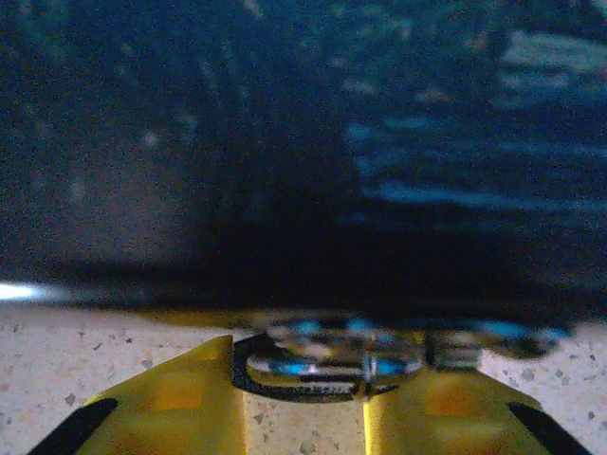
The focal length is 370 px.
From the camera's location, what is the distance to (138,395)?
6.4 cm

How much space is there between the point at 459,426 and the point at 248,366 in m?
0.04

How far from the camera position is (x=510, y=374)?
10.2cm

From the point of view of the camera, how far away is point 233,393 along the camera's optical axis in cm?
7.4

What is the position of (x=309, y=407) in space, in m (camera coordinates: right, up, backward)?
(0.002, -0.048, -0.098)

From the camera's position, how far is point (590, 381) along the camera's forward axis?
10.3cm

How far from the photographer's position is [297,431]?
96 mm

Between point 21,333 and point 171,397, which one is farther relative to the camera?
point 21,333

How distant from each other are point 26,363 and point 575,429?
0.15 m

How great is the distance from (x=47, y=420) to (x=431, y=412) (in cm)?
9.2

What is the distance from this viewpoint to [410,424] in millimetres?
57

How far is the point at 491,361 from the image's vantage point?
103 millimetres

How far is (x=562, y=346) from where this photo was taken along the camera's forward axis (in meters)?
0.11

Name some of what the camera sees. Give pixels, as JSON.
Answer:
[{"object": "padlock", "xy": [332, 358]}]

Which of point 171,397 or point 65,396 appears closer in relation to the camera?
point 171,397

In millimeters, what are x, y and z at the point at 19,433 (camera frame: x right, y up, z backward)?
(-70, -51, -90)
